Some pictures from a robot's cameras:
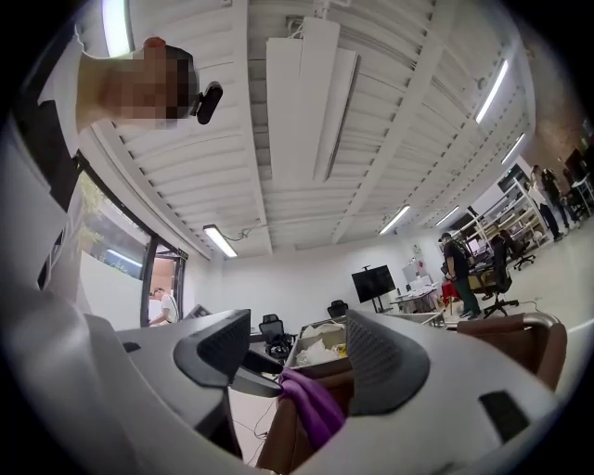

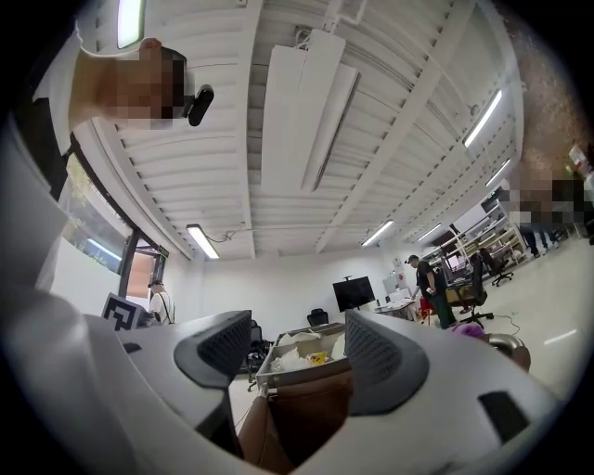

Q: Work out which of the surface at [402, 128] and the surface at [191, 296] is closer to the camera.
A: the surface at [402, 128]
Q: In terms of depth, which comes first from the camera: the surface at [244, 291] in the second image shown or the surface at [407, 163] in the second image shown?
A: the surface at [407, 163] in the second image shown
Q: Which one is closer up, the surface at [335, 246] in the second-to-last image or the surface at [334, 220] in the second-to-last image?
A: the surface at [334, 220] in the second-to-last image
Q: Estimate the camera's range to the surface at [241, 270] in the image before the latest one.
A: 3.55 m
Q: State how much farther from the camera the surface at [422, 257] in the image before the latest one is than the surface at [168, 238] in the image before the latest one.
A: 2.01 m
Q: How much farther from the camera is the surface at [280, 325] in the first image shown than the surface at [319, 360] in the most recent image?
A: 2.42 m
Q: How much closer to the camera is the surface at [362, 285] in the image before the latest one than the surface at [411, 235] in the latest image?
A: 1.35 m
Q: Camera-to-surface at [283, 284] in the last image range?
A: 3.61 m
